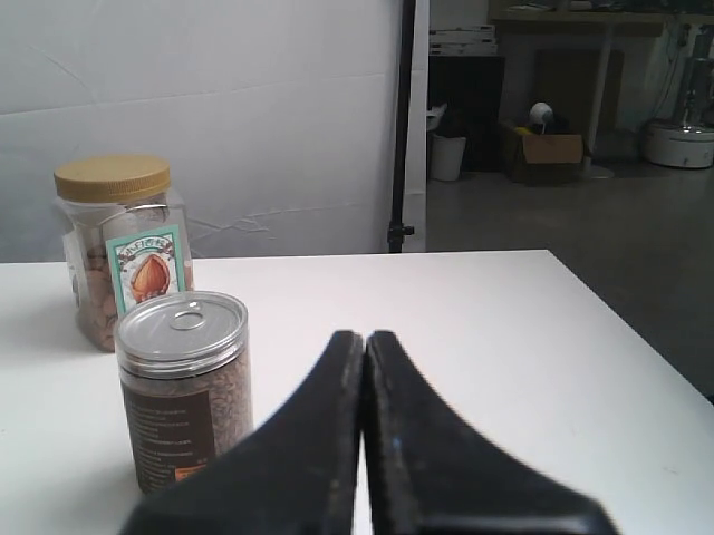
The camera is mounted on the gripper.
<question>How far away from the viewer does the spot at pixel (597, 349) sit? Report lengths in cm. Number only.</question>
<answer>53</answer>
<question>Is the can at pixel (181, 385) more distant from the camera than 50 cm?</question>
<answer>no</answer>
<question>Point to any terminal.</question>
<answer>terminal not found</answer>
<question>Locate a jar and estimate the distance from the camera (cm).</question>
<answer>(117, 246), 48 cm</answer>
